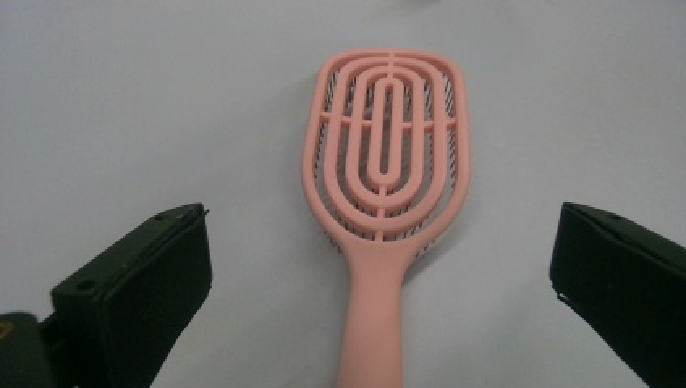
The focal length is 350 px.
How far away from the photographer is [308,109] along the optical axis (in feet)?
0.678

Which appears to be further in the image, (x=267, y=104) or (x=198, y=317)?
(x=267, y=104)

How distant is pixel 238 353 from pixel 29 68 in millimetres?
214

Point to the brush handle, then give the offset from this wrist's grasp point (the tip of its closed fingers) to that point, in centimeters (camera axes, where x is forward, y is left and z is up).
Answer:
[372,322], offset (1.8, -0.1, -4.1)

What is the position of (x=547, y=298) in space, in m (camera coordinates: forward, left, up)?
(0.162, -0.095, -0.048)

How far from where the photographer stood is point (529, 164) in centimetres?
19.5

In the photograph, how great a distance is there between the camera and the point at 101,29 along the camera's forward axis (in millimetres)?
229

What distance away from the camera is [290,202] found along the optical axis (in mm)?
179

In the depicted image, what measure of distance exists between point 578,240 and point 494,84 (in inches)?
6.53

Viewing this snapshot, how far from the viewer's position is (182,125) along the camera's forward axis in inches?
7.78

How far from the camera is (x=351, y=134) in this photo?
0.159m

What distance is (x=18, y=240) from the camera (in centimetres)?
16.4

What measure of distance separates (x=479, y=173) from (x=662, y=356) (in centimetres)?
13.3

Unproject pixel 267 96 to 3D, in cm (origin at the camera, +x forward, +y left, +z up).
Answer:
(20.9, 4.5, 5.9)

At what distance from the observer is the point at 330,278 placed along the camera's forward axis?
162mm

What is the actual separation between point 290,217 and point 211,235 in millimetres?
39

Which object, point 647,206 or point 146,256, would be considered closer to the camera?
point 146,256

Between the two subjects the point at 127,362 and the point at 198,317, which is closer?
the point at 127,362
